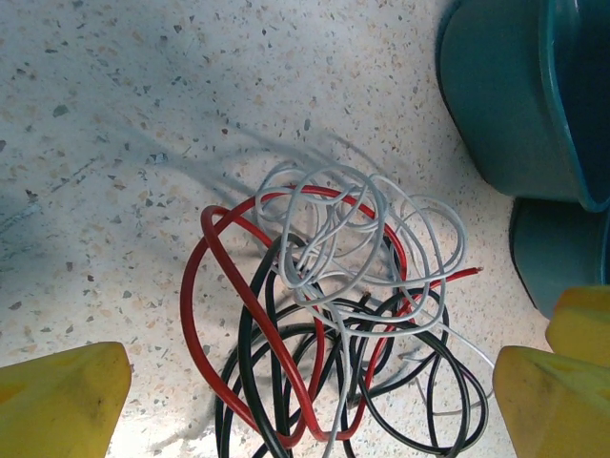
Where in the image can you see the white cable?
(315, 277)

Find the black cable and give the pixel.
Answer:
(467, 391)

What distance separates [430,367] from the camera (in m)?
0.245

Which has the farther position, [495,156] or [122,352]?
[495,156]

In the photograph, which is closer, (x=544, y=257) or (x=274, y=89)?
(x=274, y=89)

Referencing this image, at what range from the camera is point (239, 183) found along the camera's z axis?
14.9 centimetres

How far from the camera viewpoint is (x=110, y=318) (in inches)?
4.86

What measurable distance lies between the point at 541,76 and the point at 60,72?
0.196 m

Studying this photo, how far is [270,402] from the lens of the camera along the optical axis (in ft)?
0.548

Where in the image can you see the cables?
(323, 315)

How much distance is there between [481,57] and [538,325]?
0.285 metres

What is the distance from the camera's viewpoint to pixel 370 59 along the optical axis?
0.622ft

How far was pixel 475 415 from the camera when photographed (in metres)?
0.292

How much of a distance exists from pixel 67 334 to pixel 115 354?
0.041 metres

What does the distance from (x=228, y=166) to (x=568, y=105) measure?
312mm

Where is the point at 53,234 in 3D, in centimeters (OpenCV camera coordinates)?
(-7.6, 0.2, 11.2)

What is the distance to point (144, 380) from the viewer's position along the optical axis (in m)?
0.132

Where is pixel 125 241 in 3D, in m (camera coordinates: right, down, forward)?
(-0.061, 0.005, 0.125)

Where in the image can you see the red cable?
[255,309]

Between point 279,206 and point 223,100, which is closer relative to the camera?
point 223,100

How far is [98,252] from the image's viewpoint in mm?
120
